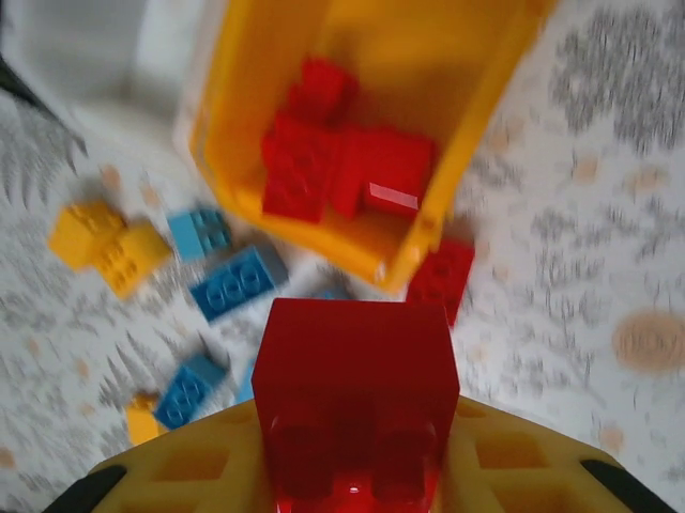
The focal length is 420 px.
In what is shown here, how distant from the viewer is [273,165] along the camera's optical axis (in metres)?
0.21

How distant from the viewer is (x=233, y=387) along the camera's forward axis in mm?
328

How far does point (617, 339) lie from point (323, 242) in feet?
0.58

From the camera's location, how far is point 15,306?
381mm

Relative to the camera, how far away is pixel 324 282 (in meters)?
0.28

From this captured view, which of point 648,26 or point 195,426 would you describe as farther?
point 648,26

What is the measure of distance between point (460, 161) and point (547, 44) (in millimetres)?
102

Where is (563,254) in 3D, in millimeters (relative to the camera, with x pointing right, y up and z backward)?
(123, 1, -235)

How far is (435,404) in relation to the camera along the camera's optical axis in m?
0.07

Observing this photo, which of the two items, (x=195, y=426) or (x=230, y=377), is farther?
(x=230, y=377)

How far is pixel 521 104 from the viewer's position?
22.3cm

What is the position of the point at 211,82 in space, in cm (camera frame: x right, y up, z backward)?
(-6.1, 7.9, -18.8)

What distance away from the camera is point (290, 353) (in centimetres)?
7.0

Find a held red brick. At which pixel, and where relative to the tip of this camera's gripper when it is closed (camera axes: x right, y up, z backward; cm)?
[359, 363], offset (0.1, 1.8, 2.5)

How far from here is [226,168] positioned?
0.721ft

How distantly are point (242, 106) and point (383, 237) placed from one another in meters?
0.10

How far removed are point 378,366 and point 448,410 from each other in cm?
1.3

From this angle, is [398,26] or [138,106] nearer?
[398,26]

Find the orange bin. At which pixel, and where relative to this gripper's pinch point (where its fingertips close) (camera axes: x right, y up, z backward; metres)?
(428, 64), offset (0.045, 0.141, -0.136)
